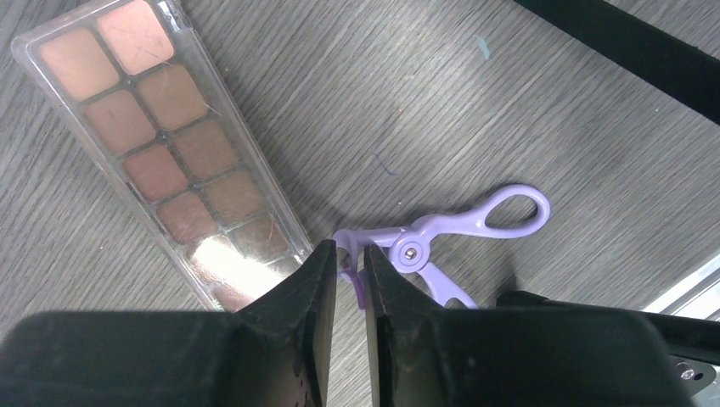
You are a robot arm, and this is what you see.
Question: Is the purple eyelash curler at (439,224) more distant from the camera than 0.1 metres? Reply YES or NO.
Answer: YES.

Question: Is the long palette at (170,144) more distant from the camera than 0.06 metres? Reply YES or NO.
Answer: YES.

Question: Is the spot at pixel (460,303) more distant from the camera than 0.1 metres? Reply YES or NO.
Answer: YES.

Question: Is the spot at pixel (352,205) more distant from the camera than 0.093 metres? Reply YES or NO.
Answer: YES.

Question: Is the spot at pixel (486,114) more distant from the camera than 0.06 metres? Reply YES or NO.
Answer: YES.

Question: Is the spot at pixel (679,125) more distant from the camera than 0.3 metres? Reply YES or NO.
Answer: NO.

